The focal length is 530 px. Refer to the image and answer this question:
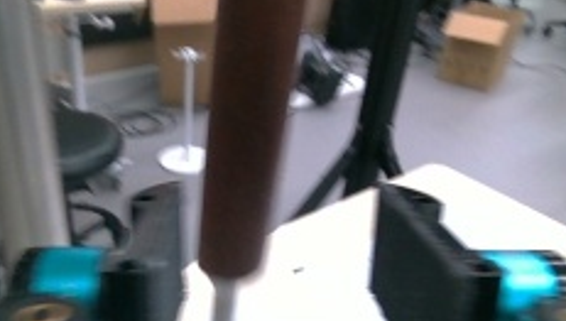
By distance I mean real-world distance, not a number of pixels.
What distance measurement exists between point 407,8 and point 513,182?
42.46 inches

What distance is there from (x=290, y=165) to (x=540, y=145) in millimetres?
1208

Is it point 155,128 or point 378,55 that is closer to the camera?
point 378,55

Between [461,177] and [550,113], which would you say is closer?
[461,177]

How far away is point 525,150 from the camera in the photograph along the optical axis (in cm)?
247.8

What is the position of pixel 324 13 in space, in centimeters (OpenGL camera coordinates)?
(25.1, 92.2, -348.6)

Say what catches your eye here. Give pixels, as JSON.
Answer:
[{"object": "brown handle", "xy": [256, 91]}]

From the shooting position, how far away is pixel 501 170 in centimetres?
228.0

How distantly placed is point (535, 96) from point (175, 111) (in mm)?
2001

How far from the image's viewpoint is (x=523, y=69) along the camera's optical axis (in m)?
3.509

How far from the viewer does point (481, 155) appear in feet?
7.829

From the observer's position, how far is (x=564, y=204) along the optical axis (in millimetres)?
2087

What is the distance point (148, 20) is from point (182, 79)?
0.647m

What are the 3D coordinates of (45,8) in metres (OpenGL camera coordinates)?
(-0.633, 0.404, -1.385)

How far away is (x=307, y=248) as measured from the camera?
594mm

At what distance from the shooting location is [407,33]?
1457mm

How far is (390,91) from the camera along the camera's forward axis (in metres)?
1.521

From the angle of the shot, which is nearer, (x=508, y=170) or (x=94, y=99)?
(x=508, y=170)
